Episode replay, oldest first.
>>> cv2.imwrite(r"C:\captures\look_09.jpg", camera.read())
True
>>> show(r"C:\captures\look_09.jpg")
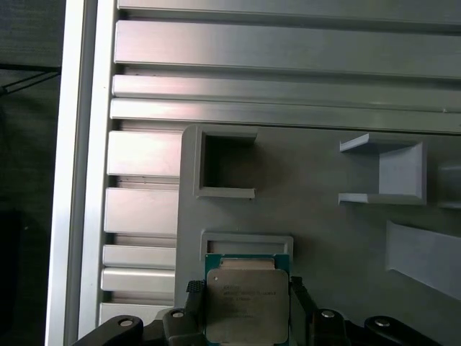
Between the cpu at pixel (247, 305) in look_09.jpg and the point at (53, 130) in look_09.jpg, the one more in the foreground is the cpu at pixel (247, 305) in look_09.jpg.
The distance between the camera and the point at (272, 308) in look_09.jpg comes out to 14.3 cm.
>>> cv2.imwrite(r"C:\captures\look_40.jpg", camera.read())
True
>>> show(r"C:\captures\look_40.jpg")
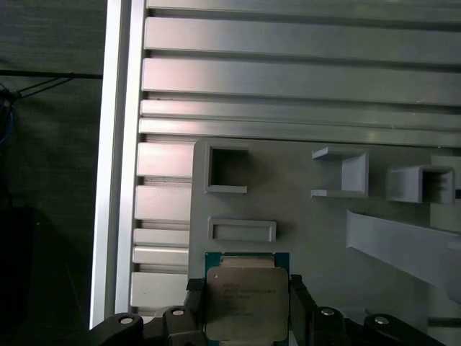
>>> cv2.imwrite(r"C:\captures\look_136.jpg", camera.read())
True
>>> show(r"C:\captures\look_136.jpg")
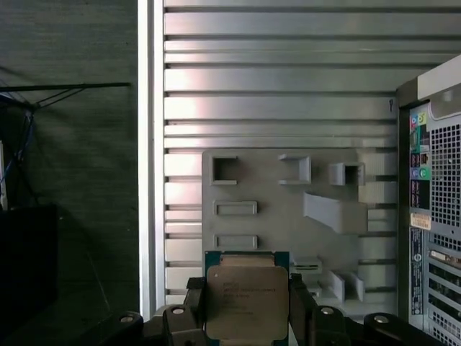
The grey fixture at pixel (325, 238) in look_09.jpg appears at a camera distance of 19.0 cm.
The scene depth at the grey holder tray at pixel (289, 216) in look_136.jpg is 39.3 cm.
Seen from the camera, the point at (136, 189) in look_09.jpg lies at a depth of 19.8 cm.
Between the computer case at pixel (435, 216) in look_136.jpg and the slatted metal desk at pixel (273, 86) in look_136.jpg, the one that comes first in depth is the computer case.
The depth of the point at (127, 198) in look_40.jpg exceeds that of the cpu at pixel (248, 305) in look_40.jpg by 11.7 cm.
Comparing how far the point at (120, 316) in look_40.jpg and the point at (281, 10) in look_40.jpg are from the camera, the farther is the point at (281, 10) in look_40.jpg.
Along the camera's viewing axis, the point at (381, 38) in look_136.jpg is 40.0 cm out.
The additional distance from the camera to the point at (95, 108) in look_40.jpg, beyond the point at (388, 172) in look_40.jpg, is 86.8 cm.
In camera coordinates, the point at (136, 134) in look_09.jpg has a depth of 19.9 cm.
